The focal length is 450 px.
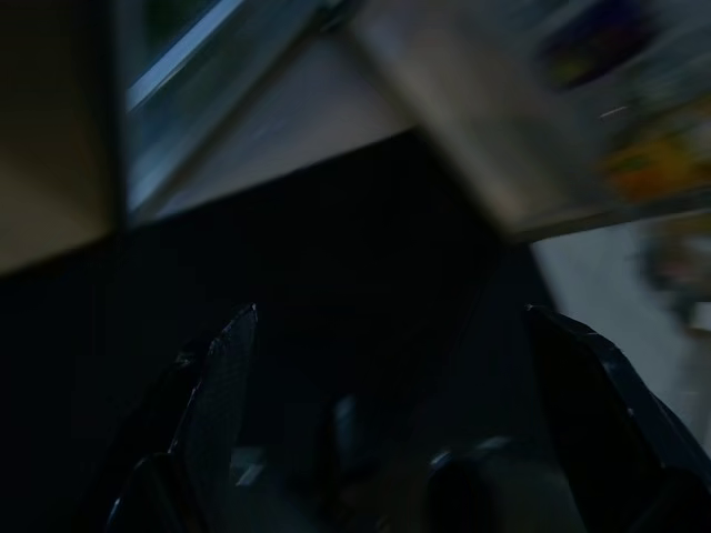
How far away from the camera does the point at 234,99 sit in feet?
2.118

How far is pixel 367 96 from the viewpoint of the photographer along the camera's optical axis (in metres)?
0.795

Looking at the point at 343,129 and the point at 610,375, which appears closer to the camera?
the point at 610,375

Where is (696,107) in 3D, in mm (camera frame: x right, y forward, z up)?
(334, 430, 157)

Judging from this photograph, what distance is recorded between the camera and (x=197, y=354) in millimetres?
83

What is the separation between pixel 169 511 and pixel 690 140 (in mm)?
550

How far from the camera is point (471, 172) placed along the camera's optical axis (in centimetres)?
78.6

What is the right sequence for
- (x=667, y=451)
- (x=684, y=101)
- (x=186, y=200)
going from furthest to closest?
(x=186, y=200) → (x=684, y=101) → (x=667, y=451)

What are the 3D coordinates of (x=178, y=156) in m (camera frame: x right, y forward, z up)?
(-0.240, 0.593, 0.149)

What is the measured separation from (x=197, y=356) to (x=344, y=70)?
0.791 m

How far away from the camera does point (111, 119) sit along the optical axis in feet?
1.163

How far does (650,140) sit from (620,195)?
0.273ft

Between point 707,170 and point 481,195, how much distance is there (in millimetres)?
392

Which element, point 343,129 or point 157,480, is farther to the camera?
point 343,129

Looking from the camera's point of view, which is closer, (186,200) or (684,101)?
(684,101)

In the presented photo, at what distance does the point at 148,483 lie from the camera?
6.4 cm

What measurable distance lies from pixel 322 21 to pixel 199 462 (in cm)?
79.9

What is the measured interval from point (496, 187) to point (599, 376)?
736 millimetres

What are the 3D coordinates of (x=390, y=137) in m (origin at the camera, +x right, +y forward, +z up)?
(0.062, 0.807, 0.236)

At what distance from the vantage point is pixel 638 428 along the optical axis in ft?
0.225

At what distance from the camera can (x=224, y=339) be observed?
90 mm

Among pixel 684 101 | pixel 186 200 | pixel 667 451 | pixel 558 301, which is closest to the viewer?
pixel 667 451

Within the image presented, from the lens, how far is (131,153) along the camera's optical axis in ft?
1.428
